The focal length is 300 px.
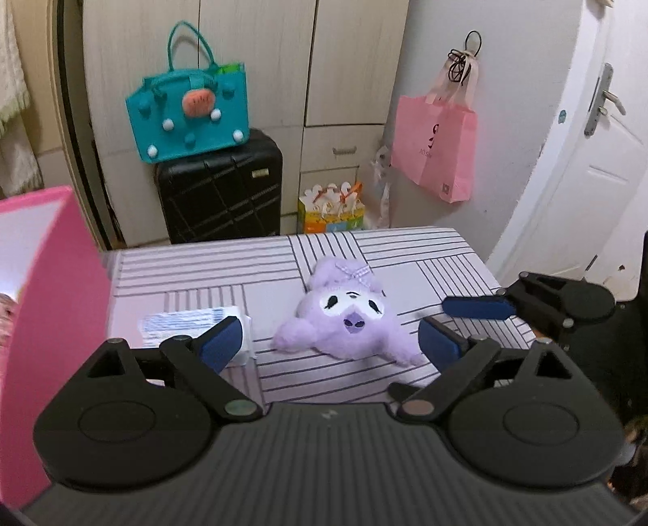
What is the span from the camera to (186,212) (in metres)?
0.728

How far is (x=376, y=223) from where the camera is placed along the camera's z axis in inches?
46.12

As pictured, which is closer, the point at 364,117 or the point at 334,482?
the point at 334,482

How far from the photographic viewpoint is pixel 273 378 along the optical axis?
19.8cm

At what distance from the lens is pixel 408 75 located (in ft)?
3.002

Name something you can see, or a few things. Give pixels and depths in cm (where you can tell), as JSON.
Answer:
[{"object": "purple plush toy", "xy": [348, 320], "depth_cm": 20.4}, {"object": "teal felt bag", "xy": [190, 117], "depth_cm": 61.0}, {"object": "pink box", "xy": [45, 324]}, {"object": "pink paper bag", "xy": [438, 146], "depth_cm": 76.5}, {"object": "striped table", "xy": [405, 251], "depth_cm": 32.1}, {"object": "black suitcase", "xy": [221, 198], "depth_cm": 75.2}]

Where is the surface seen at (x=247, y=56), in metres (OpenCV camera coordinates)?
(-0.226, -0.556, 0.716)

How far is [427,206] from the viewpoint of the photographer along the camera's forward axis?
955 mm

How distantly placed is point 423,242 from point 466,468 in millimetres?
318

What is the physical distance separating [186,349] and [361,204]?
3.566ft

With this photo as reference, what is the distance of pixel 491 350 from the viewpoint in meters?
0.086

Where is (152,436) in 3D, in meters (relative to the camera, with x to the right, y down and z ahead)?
(-0.033, 0.036, 0.043)

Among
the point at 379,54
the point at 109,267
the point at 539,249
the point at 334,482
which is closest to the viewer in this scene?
the point at 334,482

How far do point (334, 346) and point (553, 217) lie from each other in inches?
33.12

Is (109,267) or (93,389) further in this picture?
(109,267)

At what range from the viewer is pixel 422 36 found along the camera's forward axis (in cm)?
79.9

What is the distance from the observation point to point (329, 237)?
1.052 ft

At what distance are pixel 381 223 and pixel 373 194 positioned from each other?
0.407ft
